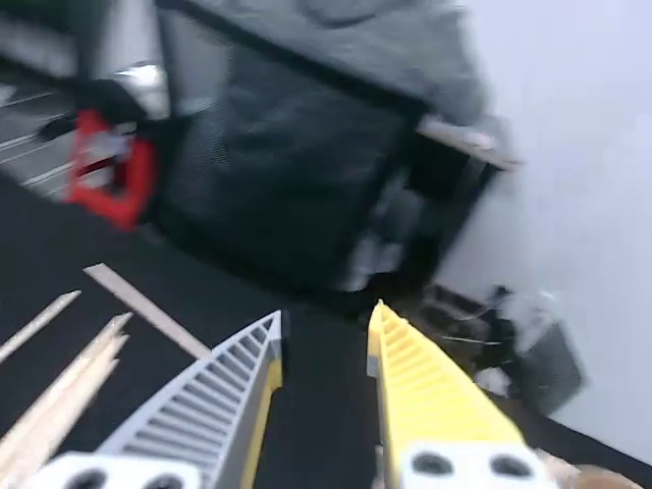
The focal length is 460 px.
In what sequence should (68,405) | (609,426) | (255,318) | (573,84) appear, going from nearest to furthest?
(68,405)
(255,318)
(609,426)
(573,84)

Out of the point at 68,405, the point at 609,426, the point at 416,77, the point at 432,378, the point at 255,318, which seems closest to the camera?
the point at 432,378

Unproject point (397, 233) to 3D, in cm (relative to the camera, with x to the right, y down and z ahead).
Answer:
(18.0, -1.1, 100.3)

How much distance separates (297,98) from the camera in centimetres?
70.9

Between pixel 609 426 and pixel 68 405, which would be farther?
pixel 609 426

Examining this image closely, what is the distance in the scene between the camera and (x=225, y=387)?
0.10 metres

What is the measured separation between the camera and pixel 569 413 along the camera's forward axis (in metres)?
1.19

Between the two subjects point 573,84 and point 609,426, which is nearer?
point 609,426

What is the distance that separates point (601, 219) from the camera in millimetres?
1336

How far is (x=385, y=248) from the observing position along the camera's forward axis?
1.02 m

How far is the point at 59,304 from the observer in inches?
16.45

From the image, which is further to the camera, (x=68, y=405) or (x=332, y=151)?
(x=332, y=151)

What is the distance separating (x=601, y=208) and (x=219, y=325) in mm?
1300

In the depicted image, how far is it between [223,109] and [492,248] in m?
1.23

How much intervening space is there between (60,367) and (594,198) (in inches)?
58.44

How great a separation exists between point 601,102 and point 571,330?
68.5 cm

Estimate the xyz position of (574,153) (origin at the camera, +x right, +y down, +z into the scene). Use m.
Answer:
(0.816, -0.269, 1.464)

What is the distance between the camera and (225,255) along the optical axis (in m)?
0.88

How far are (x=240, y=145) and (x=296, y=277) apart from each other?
0.869 feet

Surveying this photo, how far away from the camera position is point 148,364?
0.40 meters

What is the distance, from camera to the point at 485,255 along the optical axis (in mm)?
1689

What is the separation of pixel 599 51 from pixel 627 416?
100.2 centimetres

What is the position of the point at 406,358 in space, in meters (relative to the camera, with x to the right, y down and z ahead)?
(0.021, 0.027, 0.107)
